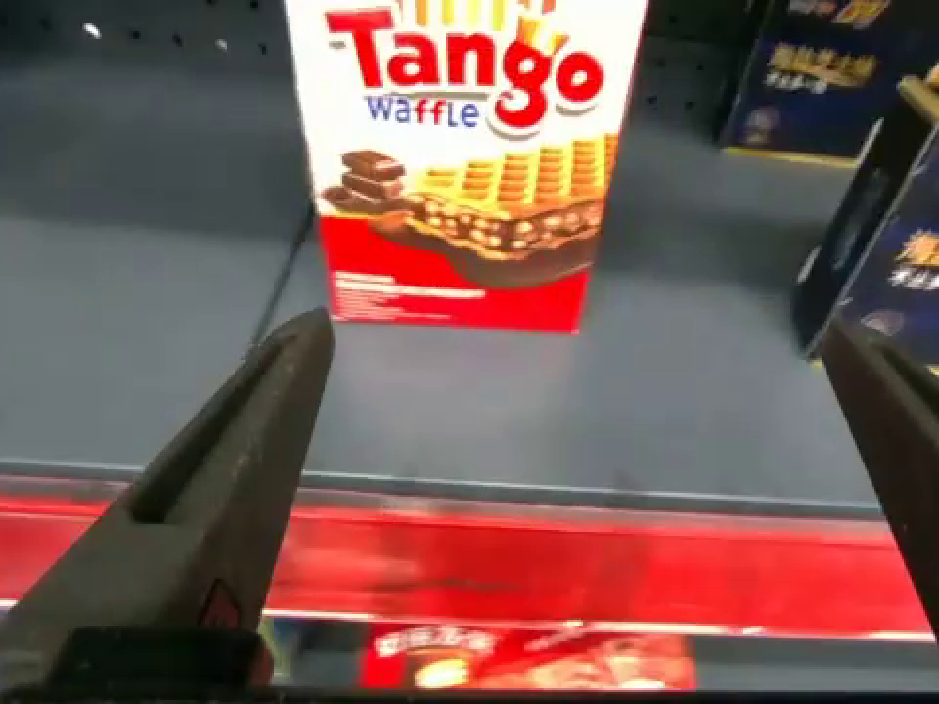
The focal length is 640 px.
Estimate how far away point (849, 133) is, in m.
0.393
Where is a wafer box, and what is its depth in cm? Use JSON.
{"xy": [462, 167], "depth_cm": 21.0}
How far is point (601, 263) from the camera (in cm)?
30.5
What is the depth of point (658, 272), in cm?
30.6
